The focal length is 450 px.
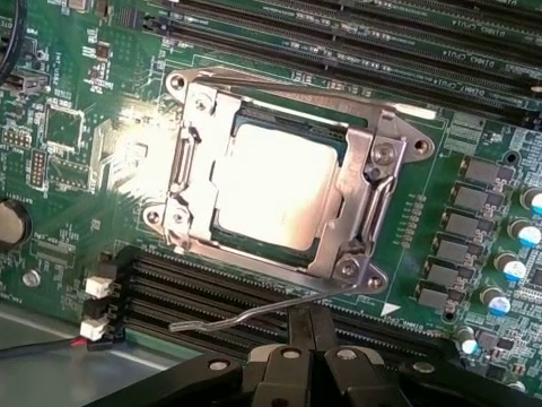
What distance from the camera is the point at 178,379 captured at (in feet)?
0.304

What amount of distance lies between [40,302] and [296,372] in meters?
0.157

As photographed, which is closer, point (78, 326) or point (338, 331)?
point (338, 331)

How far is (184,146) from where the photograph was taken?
0.169 meters

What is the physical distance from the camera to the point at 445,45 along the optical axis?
0.148 m

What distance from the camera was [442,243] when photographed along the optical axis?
0.532ft

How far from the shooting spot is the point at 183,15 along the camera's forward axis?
0.516 feet

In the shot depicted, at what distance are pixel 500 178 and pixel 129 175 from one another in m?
0.143

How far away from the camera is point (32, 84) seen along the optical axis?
169 mm

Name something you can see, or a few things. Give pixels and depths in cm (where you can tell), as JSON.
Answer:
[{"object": "motherboard", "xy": [51, 124], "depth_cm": 18.2}, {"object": "memory slot bank", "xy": [253, 300], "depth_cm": 18.6}, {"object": "thin wire lever", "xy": [238, 319]}]

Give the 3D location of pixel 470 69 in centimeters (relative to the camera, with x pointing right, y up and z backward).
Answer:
(6.8, 4.5, -14.8)

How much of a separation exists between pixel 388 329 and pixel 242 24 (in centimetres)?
13.0

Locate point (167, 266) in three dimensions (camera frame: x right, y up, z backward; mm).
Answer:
(-43, -26, -186)

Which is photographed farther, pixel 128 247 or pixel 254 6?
pixel 128 247

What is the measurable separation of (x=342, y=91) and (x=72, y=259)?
0.450 ft

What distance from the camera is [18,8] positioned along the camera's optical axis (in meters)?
0.152

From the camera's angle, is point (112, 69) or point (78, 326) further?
point (78, 326)

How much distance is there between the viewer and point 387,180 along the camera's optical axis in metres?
0.160
